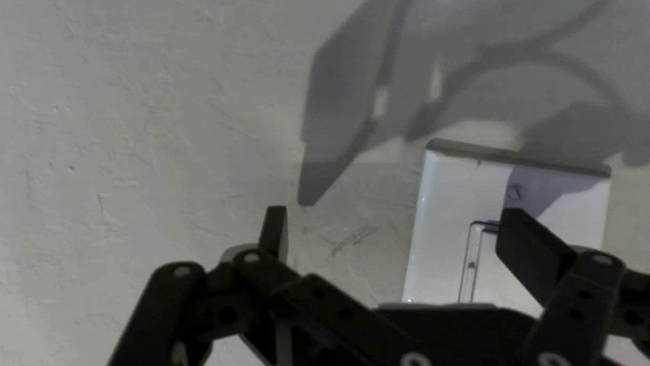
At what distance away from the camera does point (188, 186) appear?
0.596 ft

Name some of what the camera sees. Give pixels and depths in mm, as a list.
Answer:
- light switch (474, 194): 170 mm
- wall (111, 179): 183 mm

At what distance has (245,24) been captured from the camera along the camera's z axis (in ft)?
0.59

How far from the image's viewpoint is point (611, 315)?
88mm

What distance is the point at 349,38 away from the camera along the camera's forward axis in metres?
0.18

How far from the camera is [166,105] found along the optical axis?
0.18 m

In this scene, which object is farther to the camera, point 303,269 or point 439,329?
point 303,269

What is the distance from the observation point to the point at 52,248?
0.18 metres

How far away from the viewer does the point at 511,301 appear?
0.17m

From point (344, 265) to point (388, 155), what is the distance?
0.05 meters

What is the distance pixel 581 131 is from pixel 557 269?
0.08 meters

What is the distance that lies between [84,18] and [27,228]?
0.10 metres

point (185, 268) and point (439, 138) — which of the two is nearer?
point (185, 268)

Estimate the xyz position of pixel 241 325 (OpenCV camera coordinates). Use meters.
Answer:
(-0.025, 0.042, 0.116)

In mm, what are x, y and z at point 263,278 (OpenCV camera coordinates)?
(-17, 26, 105)

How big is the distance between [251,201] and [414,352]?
0.398 ft

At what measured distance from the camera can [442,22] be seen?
17.7 centimetres
